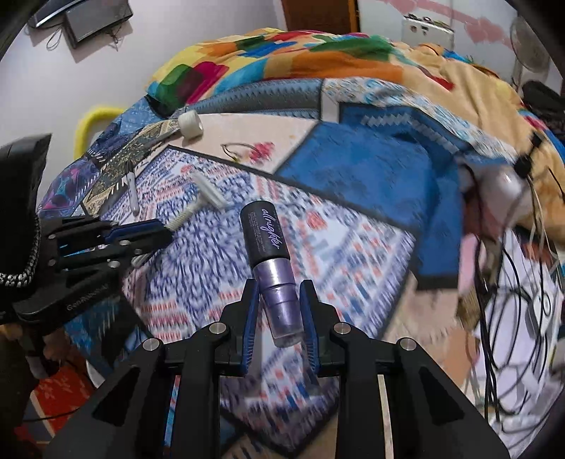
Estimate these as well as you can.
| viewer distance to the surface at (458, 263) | 5.0in |
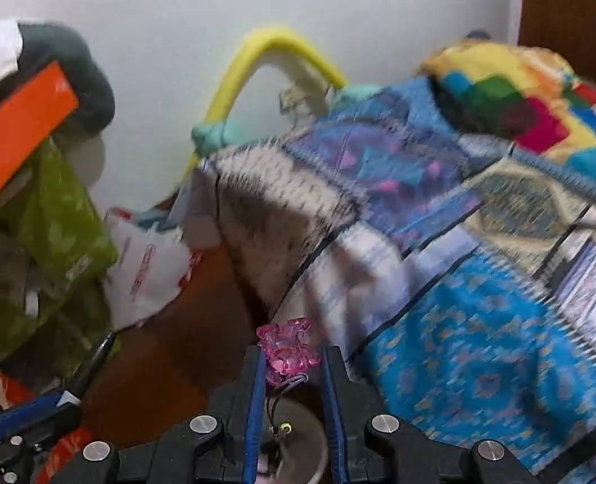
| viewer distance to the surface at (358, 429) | 2.8in |
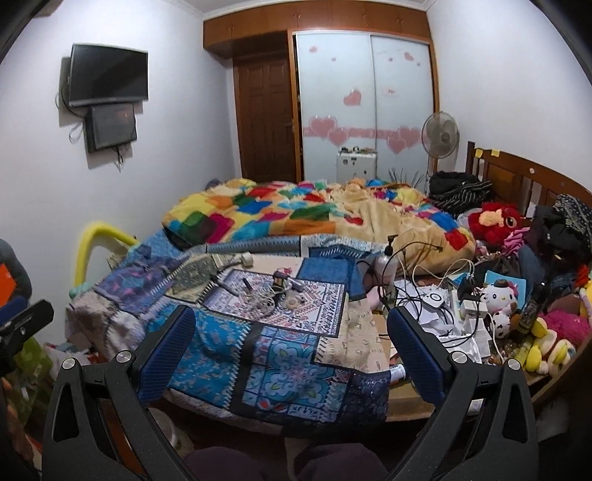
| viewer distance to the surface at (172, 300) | 20.9in |
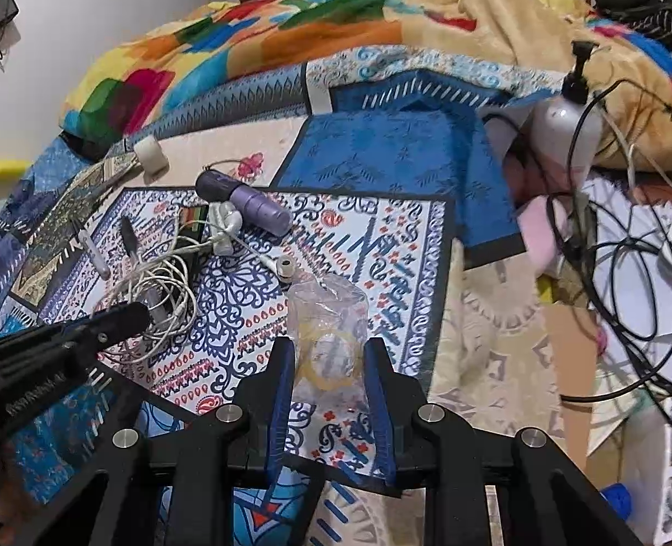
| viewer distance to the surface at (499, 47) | 12.2in |
